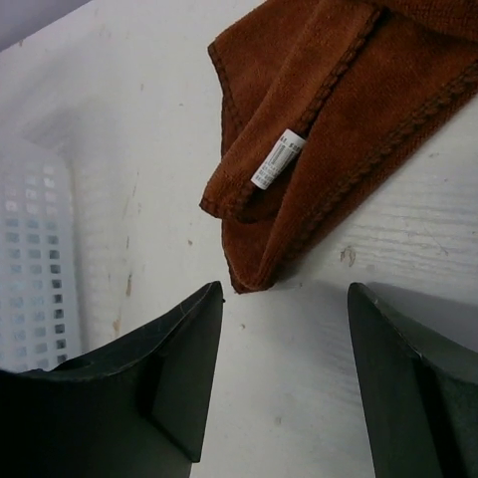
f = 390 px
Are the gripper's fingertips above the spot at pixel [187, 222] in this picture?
No.
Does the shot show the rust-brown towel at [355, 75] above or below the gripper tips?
Above.
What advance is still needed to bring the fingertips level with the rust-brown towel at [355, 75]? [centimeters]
About 4.8 centimeters.
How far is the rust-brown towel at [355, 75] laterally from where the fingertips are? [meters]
Right: 0.024 meters.
